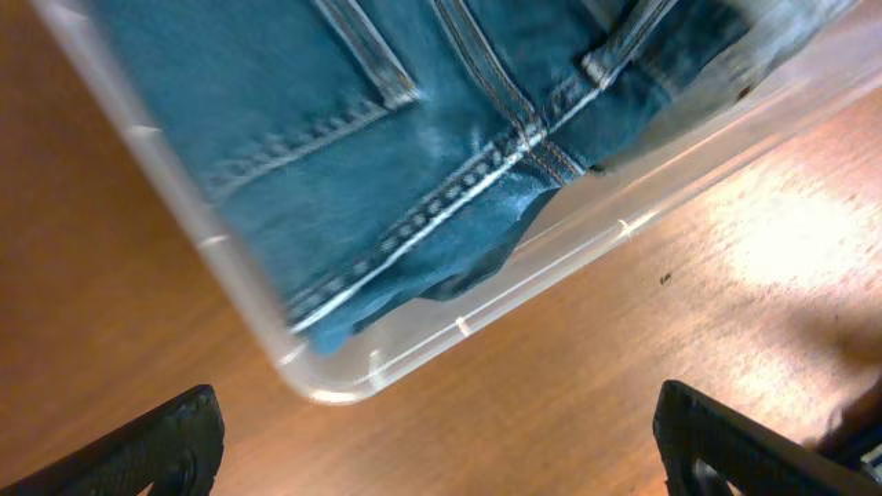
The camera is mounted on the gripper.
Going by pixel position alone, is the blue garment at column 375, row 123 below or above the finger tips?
Above
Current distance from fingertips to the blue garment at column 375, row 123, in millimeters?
124 millimeters
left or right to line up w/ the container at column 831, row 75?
Right
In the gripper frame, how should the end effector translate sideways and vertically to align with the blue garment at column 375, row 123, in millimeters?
Left 27 millimeters and up 38 millimeters
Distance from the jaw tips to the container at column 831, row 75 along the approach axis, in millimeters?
284 millimeters
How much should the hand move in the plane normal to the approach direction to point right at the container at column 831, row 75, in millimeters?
Right 290 millimeters and up 43 millimeters
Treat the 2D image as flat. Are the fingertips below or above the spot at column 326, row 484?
Above
